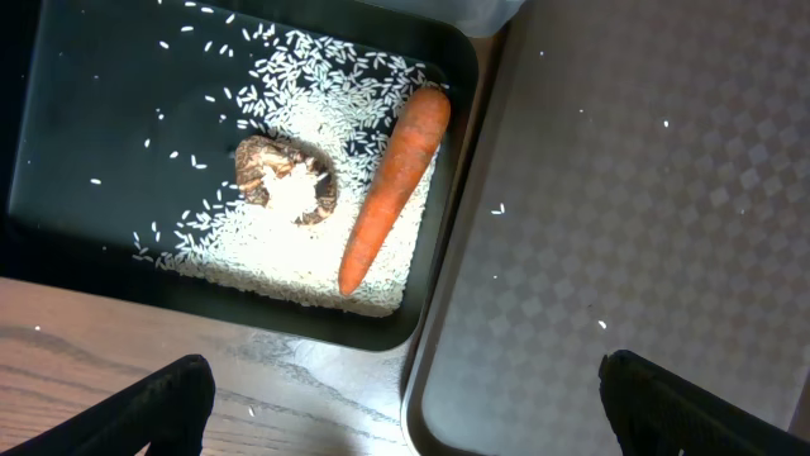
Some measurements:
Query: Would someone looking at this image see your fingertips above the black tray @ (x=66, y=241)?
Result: No.
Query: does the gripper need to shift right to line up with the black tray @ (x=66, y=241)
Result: no
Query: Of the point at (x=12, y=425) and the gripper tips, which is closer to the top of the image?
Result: The gripper tips are nearer the top of the image than the point at (x=12, y=425).
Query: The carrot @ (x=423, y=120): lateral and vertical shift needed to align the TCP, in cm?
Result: Lining the jaws up with the carrot requires a translation of 0.9 centimetres to the right and 2.5 centimetres up.
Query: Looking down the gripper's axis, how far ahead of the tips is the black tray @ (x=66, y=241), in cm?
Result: The black tray @ (x=66, y=241) lies ahead of the gripper tips, along the gripper axis, by 15.3 centimetres.
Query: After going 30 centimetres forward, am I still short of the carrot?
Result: no
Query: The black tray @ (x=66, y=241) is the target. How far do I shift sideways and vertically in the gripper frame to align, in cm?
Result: The sideways and vertical offset from the gripper's axis to the black tray @ (x=66, y=241) is 21.3 centimetres to the left and 4.7 centimetres down.
